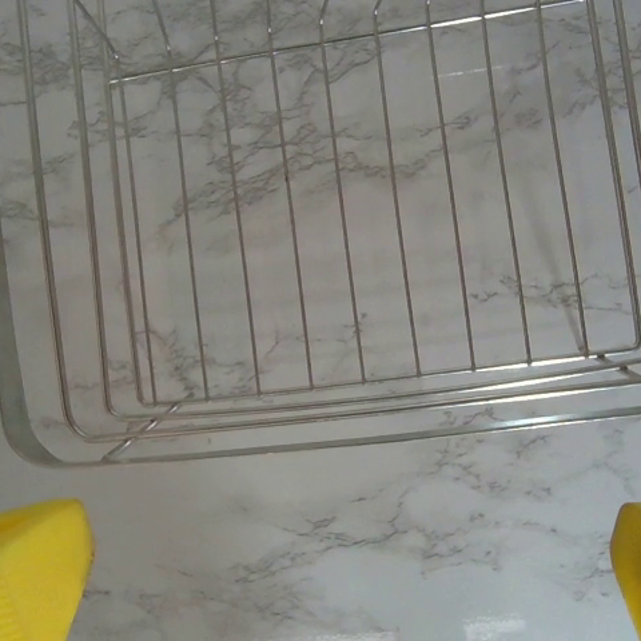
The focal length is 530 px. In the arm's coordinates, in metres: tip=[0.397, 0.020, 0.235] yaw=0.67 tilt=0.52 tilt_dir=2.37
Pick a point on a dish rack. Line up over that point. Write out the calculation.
Dish rack: pixel (278, 226)
Spot straight below the gripper: (381, 416)
Offset right in the picture ≈ -0.063 m
Offset up in the picture ≈ 0.115 m
Picture right, in the arm's axes = (cos(yaw), sin(yaw)) = (cos(0.67), sin(0.67)) = (0.784, 0.621)
Picture up, in the arm's axes = (-sin(yaw), cos(yaw)) = (-0.621, 0.784)
Move = offset right · picture right + offset up · picture up = -0.063 · (0.784, 0.621) + 0.115 · (-0.621, 0.784) = (-0.121, 0.051) m
Target = tip + move = (0.397, 0.020) + (-0.121, 0.051) = (0.276, 0.071) m
Distance to move = √((-0.121)² + 0.051²) = 0.131 m
Lined up before the move (within 0.02 m)? 0.131 ≥ 0.02, so no
